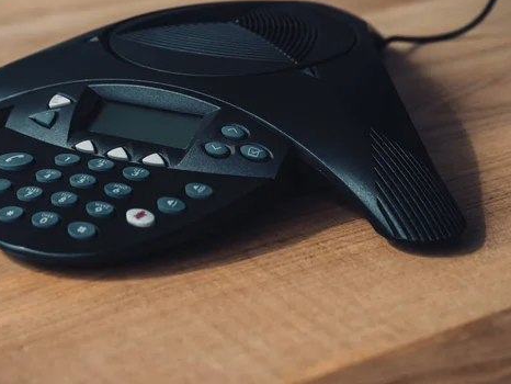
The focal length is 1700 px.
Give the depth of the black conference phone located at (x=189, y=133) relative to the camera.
about 1003 millimeters
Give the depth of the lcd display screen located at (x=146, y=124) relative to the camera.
about 1016 millimeters
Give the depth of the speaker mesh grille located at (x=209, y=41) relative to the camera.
about 1082 millimeters
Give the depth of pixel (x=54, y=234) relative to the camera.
about 921 millimeters
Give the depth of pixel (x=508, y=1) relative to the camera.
about 1372 millimeters
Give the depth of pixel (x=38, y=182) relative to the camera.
about 964 millimeters
